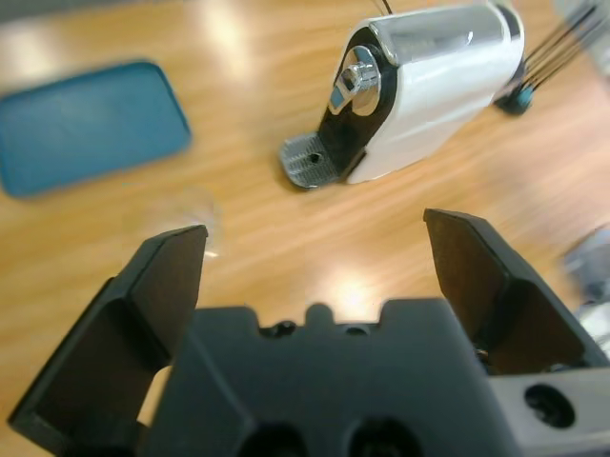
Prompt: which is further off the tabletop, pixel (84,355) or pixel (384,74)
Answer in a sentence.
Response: Pixel (84,355) is higher.

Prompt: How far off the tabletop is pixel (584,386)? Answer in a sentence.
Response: Its height is 36.2 cm.

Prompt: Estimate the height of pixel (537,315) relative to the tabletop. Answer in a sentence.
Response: Its height is 34.5 cm.

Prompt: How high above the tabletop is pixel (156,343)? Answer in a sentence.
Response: It's 30.2 cm up.

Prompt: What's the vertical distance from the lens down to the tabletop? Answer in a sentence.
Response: The camera is at 40.0 cm.

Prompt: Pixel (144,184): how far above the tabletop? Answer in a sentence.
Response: Its height is 0.0 cm.

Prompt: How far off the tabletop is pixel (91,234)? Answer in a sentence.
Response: Its height is 0.0 cm.

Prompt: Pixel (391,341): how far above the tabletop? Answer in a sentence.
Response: Its height is 35.2 cm.

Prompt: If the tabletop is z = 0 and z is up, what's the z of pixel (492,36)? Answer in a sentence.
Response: It's 21.9 cm up.

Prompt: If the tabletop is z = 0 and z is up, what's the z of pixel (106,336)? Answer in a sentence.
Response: It's 31.7 cm up.

